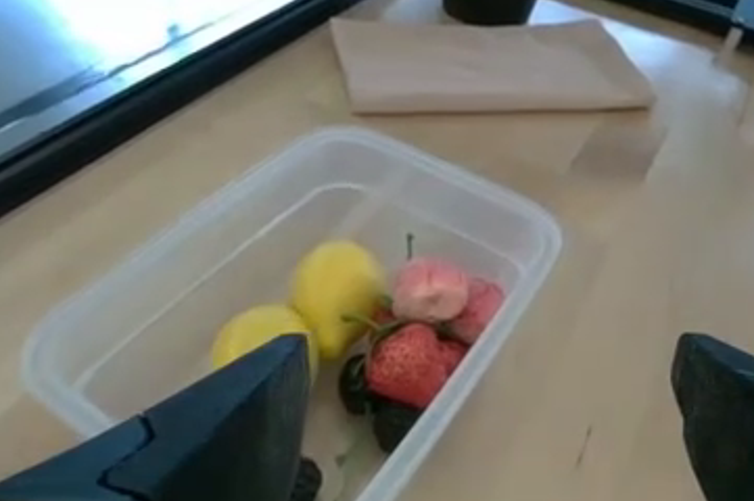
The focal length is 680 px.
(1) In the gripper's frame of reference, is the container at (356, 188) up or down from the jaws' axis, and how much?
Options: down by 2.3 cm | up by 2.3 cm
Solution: down by 2.3 cm
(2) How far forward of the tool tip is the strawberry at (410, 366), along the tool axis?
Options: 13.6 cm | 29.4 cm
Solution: 13.6 cm
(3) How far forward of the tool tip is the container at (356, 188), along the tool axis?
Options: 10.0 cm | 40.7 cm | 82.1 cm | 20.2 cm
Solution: 20.2 cm
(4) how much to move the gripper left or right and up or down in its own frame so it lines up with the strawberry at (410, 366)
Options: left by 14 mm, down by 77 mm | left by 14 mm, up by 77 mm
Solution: left by 14 mm, down by 77 mm
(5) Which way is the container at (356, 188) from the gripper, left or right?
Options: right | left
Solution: left
